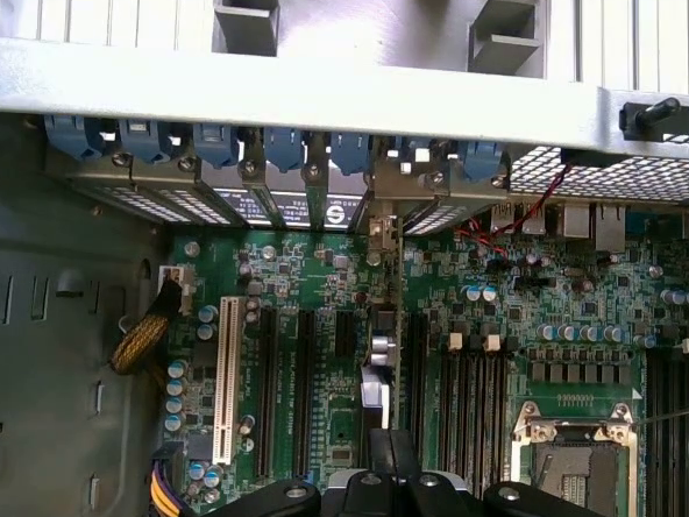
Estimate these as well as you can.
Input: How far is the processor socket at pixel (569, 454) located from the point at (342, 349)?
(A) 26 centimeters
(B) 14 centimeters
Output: B
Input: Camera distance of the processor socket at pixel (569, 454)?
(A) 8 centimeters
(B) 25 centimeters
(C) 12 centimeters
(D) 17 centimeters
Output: B
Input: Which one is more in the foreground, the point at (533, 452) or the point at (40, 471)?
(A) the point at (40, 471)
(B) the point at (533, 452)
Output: A
